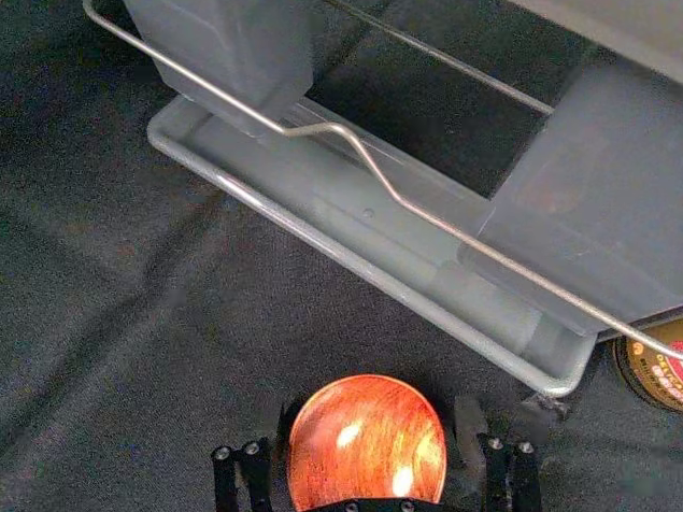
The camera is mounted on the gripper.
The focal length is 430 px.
Which of these two is further from the camera: pixel (569, 304), pixel (542, 69)?
Pixel (542, 69) is further.
Is the separation between pixel (208, 154) and the camera under 0.47 m? Return a boolean.
true
Find the depth of pixel (281, 306).
Depth: 0.203 m.
Give me the direct distance from pixel (542, 69) to pixel (598, 24).
Looks like 0.244 m.
Which lies at a shorter distance from the camera: pixel (217, 57) or pixel (87, 424)?
Looks like pixel (217, 57).
